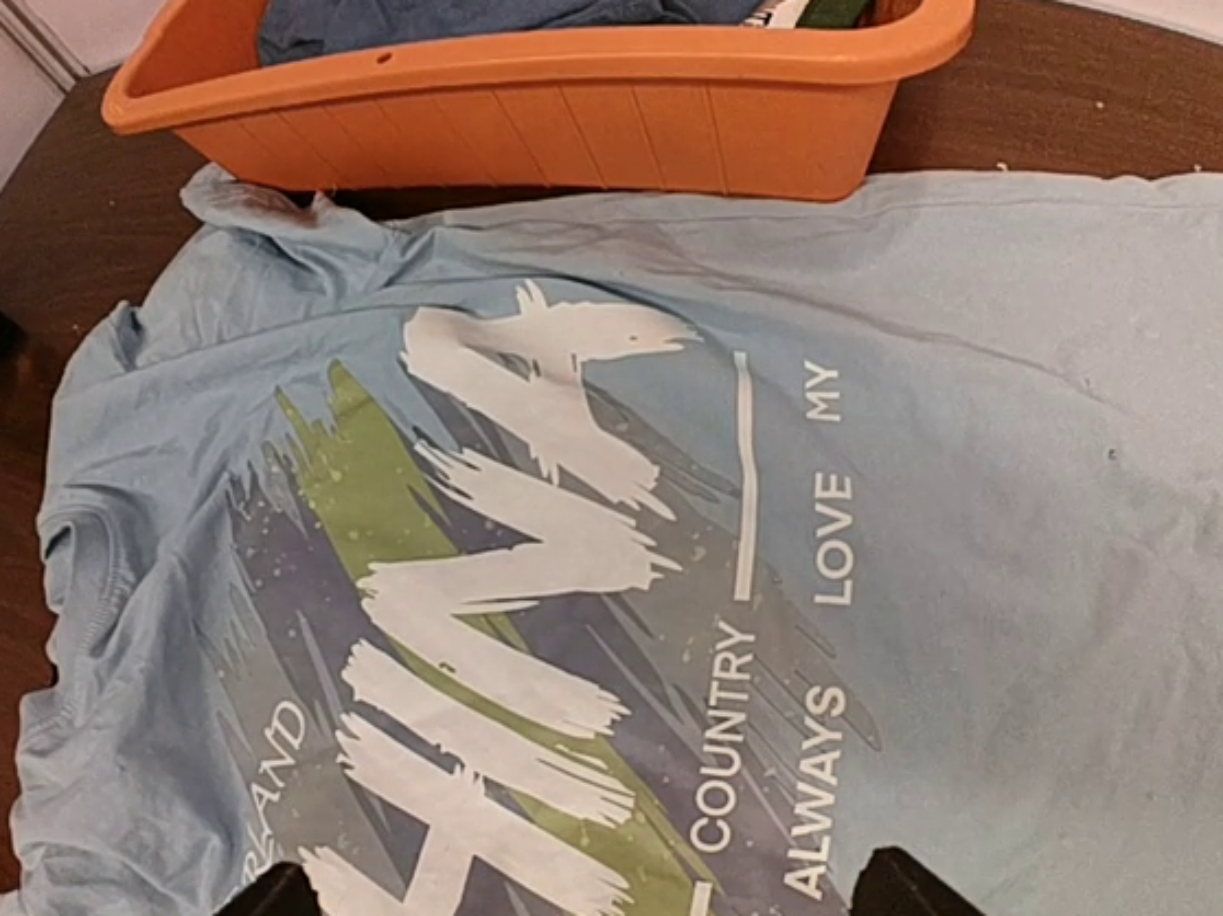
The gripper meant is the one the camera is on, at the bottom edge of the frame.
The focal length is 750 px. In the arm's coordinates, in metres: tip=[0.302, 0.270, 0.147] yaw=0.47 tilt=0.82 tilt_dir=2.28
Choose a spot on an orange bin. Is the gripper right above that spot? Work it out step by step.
Orange bin: at (667, 106)
Going straight down, the gripper lands at: (694, 837)
Offset right in the picture ≈ 0.018 m (measured in the arm's xy plane; from this camera angle, the point appears left of the landing spot)
Offset up in the picture ≈ 0.230 m
Picture right, in the arm's axes = (cos(yaw), sin(yaw)) = (cos(0.47), sin(0.47)) = (0.892, 0.453)
Picture up, in the arm's axes = (-sin(yaw), cos(yaw)) = (-0.453, 0.892)
Move = offset right · picture right + offset up · picture up = 0.018 · (0.892, 0.453) + 0.230 · (-0.453, 0.892) = (-0.088, 0.213) m
Goal = tip + move = (0.302, 0.270) + (-0.088, 0.213) = (0.214, 0.483) m
Length of the move = √((-0.088)² + 0.213²) = 0.230 m
Lined up (within 0.02 m)? 0.230 ≥ 0.02, so no
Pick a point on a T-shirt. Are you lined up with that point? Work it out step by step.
T-shirt: at (575, 570)
Going straight down, the gripper lands at: (694, 837)
Offset right in the picture ≈ -0.035 m
Offset up in the picture ≈ 0.090 m
Picture right, in the arm's axes = (cos(yaw), sin(yaw)) = (cos(0.47), sin(0.47)) = (0.892, 0.453)
Picture up, in the arm's axes = (-sin(yaw), cos(yaw)) = (-0.453, 0.892)
Move = offset right · picture right + offset up · picture up = -0.035 · (0.892, 0.453) + 0.090 · (-0.453, 0.892) = (-0.072, 0.064) m
Goal = tip + move = (0.302, 0.270) + (-0.072, 0.064) = (0.230, 0.334) m
Length of the move = √((-0.072)² + 0.064²) = 0.096 m
Lined up (within 0.02 m)? 0.096 ≥ 0.02, so no
